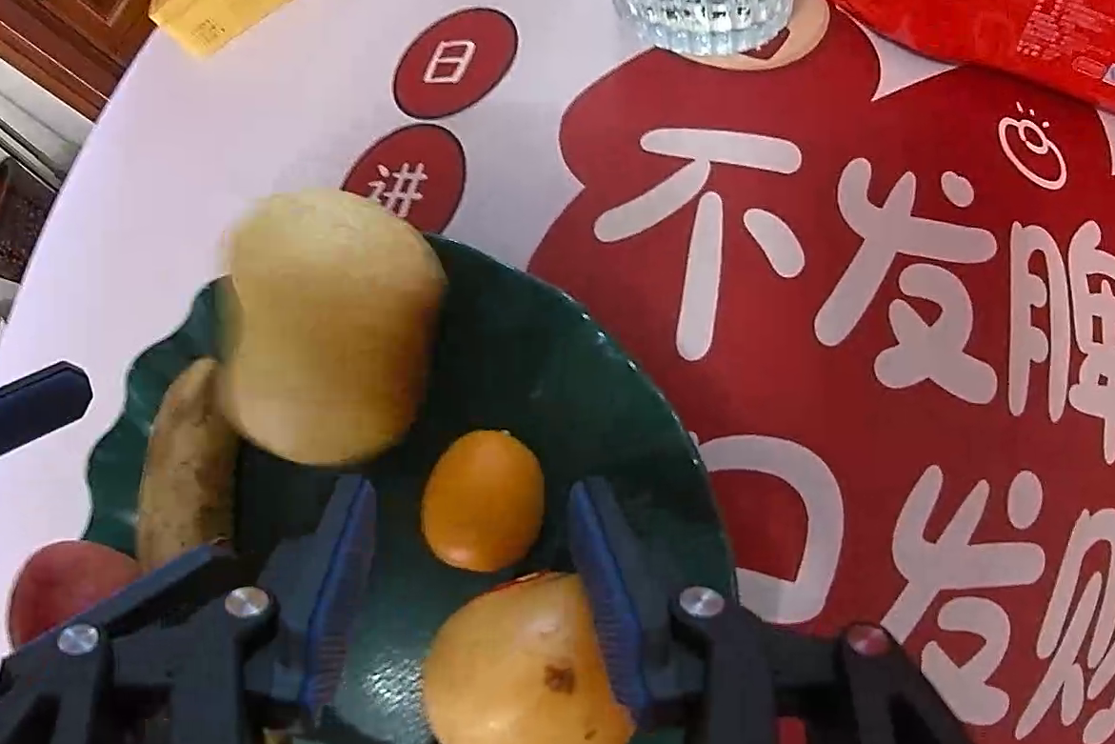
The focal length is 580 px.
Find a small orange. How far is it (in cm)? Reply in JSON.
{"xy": [484, 499], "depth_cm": 13.7}
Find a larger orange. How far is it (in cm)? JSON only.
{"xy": [527, 685], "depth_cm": 10.1}
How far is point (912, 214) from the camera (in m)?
0.144
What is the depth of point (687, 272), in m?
0.167
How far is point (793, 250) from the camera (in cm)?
15.7
